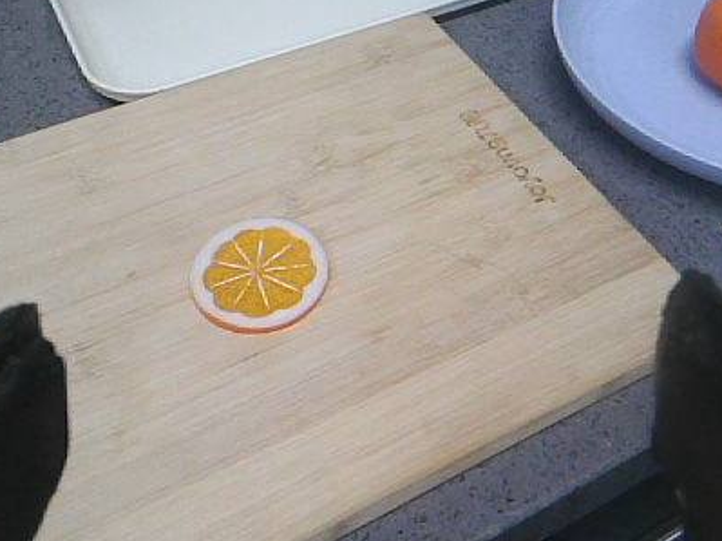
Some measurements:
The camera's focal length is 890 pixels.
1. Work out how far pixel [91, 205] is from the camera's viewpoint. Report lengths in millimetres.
~398 millimeters
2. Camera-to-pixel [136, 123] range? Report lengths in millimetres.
~431 millimeters
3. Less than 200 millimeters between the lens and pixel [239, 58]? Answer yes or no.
no
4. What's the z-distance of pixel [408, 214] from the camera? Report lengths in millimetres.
~395 millimeters
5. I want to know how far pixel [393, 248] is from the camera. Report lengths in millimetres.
~383 millimeters
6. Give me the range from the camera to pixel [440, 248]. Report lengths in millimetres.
~383 millimeters
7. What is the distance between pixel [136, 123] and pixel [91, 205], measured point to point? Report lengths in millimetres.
~55 millimeters
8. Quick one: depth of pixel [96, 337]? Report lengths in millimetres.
~355 millimeters
